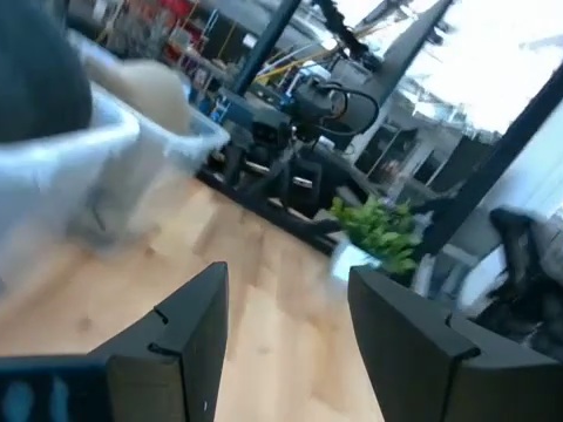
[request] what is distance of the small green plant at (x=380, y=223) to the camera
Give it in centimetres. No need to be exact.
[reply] 57
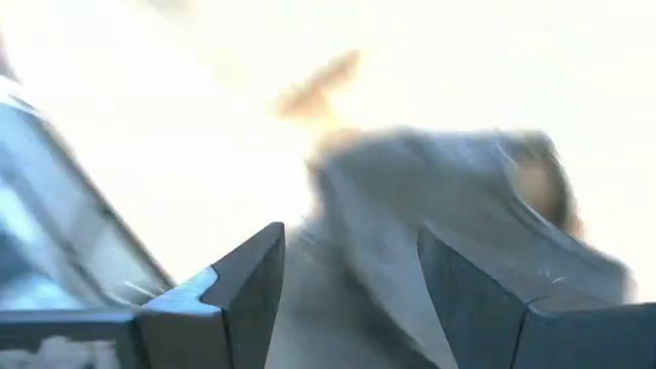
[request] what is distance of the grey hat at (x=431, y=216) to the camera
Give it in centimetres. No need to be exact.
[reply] 20
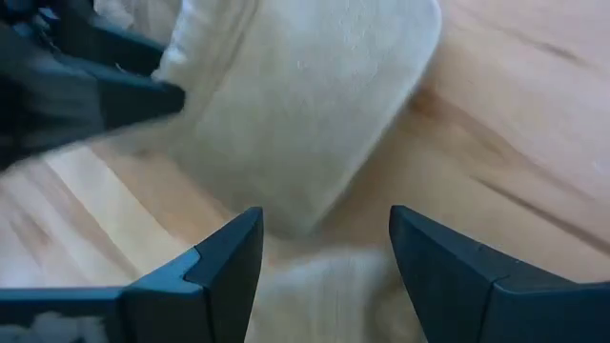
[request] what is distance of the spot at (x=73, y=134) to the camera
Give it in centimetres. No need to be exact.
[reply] 13
